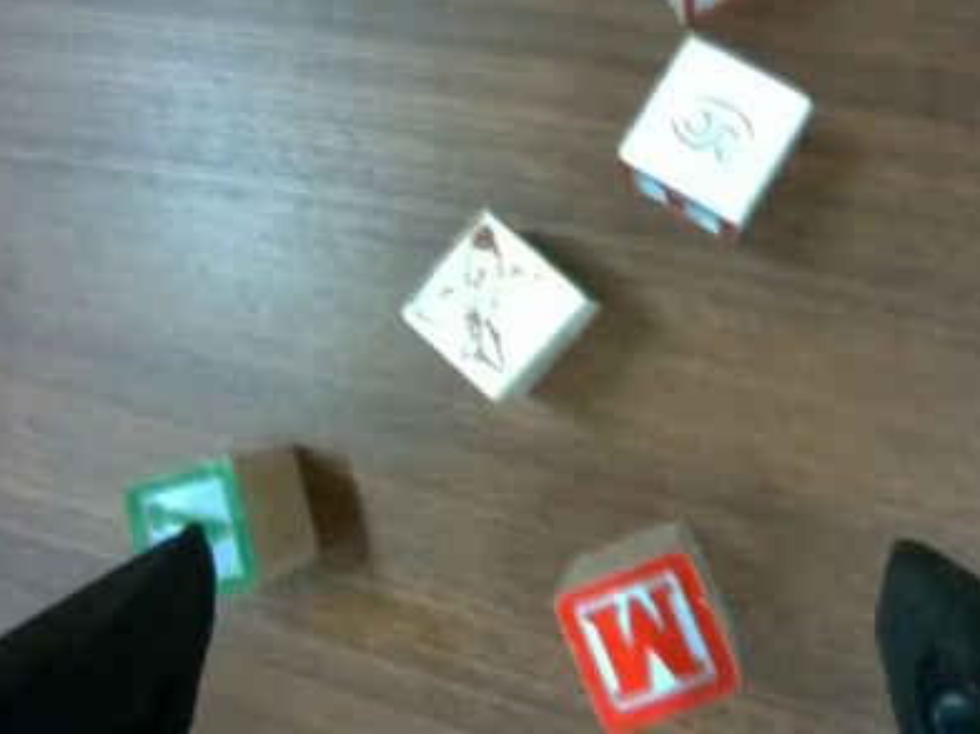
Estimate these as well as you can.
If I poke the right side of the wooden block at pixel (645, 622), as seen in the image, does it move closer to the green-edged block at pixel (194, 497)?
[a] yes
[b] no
[a] yes
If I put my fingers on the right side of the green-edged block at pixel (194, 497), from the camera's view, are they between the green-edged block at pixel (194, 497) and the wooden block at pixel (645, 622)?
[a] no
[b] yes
[b] yes
